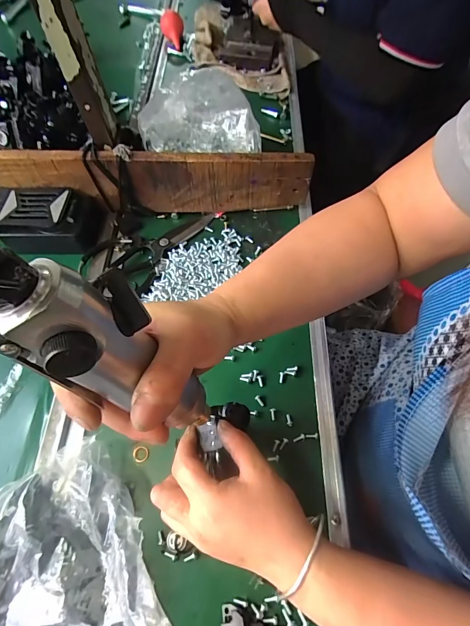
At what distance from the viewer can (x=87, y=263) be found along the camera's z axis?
45.1 cm

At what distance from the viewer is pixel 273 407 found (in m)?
0.353

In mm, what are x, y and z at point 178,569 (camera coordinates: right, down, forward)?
(-52, 235, 301)

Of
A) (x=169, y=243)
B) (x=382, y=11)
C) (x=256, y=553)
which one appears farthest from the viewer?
(x=382, y=11)

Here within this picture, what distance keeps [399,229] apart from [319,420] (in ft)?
0.676

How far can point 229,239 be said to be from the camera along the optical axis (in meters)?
0.472

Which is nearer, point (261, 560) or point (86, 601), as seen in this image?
point (261, 560)

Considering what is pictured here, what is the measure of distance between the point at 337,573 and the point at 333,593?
0.011 meters

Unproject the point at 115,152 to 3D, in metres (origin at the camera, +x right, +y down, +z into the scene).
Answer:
(-0.147, -0.197, 0.413)

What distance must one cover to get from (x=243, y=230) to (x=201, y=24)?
648 millimetres

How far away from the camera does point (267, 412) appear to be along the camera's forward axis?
0.350 m

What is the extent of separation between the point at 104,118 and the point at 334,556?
493 millimetres

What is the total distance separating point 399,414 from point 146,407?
0.930 ft

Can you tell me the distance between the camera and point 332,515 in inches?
11.71

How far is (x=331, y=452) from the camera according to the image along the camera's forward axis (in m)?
0.339

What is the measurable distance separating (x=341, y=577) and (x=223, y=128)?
18.85 inches

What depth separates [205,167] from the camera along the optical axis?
1.392 feet

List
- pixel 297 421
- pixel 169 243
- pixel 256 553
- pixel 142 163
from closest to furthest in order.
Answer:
pixel 256 553 < pixel 297 421 < pixel 142 163 < pixel 169 243

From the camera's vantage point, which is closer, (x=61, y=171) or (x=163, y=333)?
(x=163, y=333)

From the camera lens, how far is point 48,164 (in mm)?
433

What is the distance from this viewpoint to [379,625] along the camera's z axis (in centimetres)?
20.0

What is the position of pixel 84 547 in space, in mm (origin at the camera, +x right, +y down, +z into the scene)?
(-126, 198, 277)
